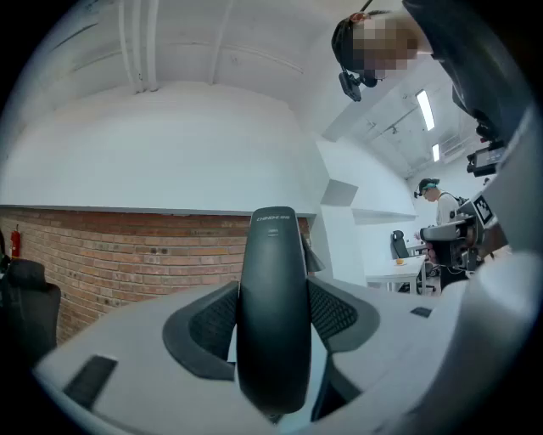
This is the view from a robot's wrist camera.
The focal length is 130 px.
Operator: How do the surface at column 248, row 172 and the handset @ column 271, row 256 compare, which is closer to the camera?
[1] the handset @ column 271, row 256 [2] the surface at column 248, row 172
Robot: 1
Operator: How do the surface at column 161, row 181 and the surface at column 374, row 189 compare, which is closer to the camera?
[1] the surface at column 161, row 181 [2] the surface at column 374, row 189
Robot: 1
Operator: How do the surface at column 373, row 146 and the surface at column 184, row 256 compare, which is closer to the camera?
[1] the surface at column 373, row 146 [2] the surface at column 184, row 256
Robot: 2
